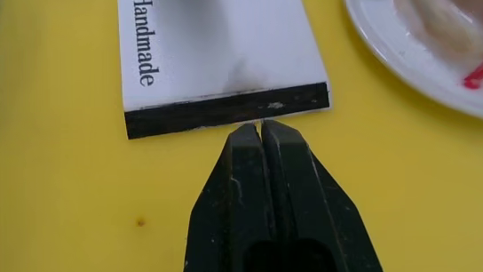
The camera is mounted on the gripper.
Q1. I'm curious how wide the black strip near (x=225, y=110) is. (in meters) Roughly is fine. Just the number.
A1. 0.01

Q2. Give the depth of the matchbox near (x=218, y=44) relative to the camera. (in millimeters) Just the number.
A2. 147

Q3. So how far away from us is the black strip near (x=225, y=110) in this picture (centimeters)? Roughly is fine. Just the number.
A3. 14

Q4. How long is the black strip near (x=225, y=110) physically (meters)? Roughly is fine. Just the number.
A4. 0.08

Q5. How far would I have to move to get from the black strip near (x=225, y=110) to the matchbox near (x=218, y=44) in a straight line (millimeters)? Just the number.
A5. 29

